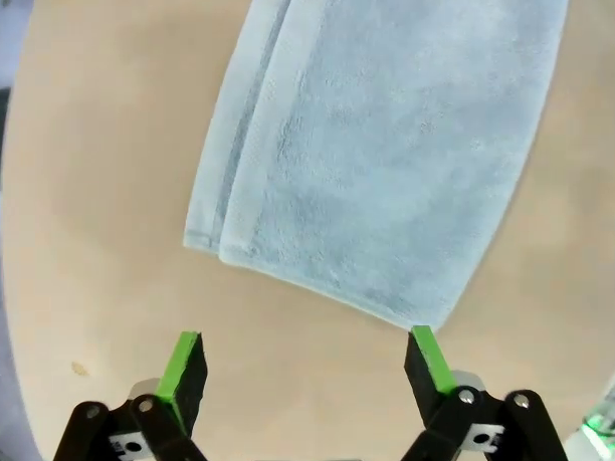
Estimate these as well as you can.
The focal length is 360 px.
Question: how far is the spot at (365,175) from the spot at (71,316) in real life
Answer in a sentence.
Answer: The distance is about 266 millimetres.

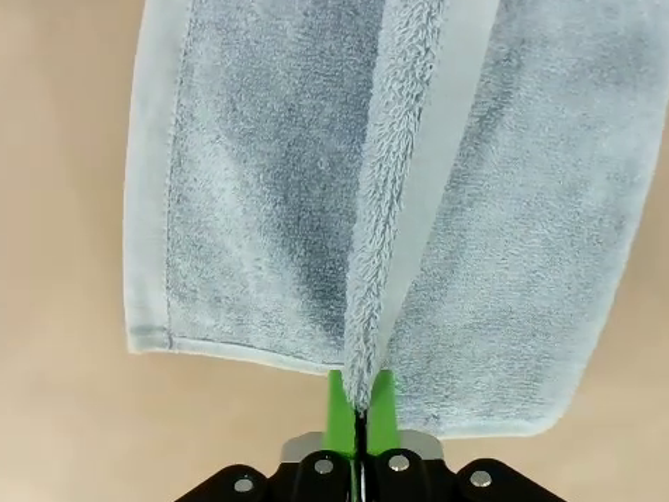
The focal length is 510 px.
Question: how far is the spot at (155,345) from the spot at (182,258) in real life
Answer in a sentence.
Answer: The distance is about 42 millimetres.

